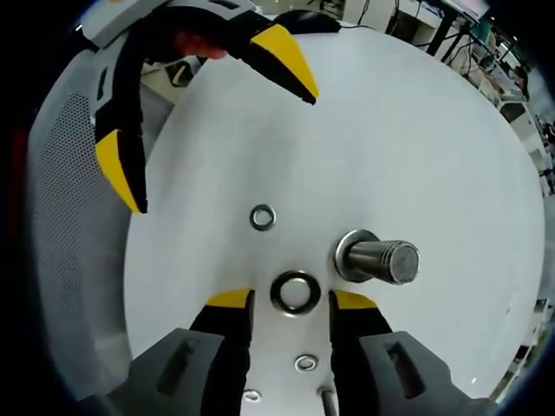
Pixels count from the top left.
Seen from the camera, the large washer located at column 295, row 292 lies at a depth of 12 cm.
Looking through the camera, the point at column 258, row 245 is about 13 cm away.
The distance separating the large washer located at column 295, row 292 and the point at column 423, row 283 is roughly 11 cm.
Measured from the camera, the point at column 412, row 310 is 11 cm away.
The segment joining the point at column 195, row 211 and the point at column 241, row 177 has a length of 5 cm.
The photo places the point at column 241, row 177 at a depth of 14 cm.
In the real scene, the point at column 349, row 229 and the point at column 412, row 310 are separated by 10 cm, point to point.
